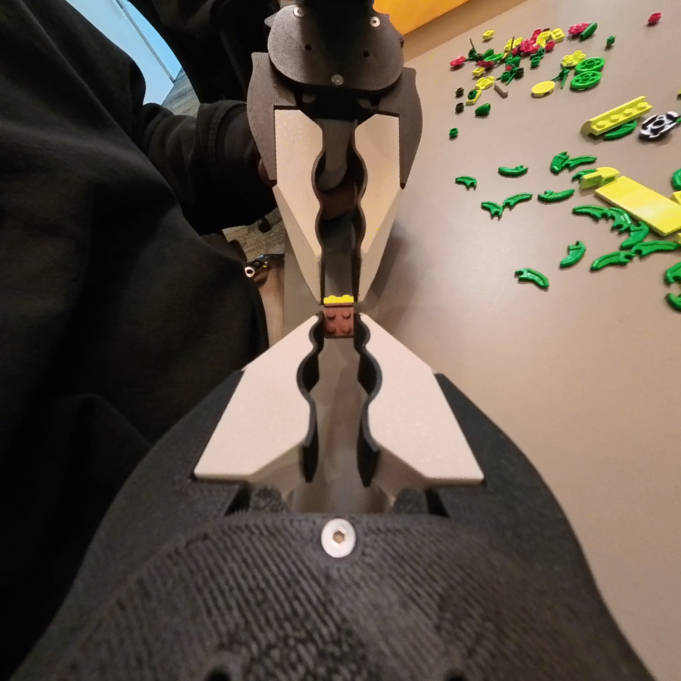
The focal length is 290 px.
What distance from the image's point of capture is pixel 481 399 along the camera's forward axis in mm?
148

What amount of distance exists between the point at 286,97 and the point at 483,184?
15.1 cm

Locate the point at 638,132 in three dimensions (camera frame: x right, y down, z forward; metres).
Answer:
(0.196, -0.137, 0.188)

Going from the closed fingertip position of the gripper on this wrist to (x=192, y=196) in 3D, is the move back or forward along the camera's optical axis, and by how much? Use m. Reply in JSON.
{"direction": "forward", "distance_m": 0.157}

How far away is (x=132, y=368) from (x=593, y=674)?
20.1 cm

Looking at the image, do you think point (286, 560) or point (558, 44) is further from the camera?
point (558, 44)

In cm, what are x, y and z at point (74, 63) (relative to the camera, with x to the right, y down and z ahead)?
(-21.6, -22.5, 23.2)

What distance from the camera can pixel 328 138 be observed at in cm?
17.7

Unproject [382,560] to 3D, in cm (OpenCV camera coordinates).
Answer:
(0.7, 3.6, 4.7)

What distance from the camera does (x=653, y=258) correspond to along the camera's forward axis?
0.150 metres

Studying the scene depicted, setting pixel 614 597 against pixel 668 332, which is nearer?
pixel 614 597

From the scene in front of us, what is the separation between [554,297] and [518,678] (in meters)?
0.169

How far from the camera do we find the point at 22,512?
0.390 ft

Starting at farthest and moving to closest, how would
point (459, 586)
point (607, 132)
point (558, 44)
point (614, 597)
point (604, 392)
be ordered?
point (558, 44) > point (607, 132) > point (604, 392) > point (614, 597) > point (459, 586)

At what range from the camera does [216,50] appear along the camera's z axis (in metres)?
0.793

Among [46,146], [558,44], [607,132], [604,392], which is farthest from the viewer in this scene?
[558,44]

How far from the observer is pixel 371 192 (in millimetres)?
149

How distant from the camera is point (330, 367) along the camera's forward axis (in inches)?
7.44

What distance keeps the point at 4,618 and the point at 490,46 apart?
54.5 cm

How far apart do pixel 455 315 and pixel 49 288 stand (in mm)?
214

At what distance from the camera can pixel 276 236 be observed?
1307mm

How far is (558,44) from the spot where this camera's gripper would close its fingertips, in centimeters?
34.3

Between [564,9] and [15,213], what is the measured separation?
1.588ft

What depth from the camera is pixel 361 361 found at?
10.7 cm

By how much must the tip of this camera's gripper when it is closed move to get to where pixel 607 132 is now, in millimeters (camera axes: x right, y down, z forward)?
(184, -129, 44)

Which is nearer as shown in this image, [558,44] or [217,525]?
[217,525]

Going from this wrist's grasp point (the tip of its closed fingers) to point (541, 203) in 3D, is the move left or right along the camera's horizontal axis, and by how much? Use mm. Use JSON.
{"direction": "right", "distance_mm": 134}
